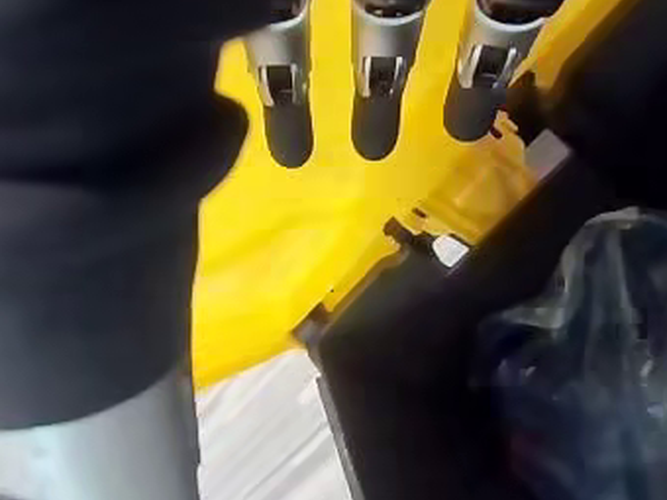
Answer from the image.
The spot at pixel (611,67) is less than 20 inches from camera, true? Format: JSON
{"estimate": true}
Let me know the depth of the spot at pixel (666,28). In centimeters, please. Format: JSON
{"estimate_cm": 34.8}
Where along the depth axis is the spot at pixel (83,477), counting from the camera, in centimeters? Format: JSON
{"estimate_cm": 5.6}
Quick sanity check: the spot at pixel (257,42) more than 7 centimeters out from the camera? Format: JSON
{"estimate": true}
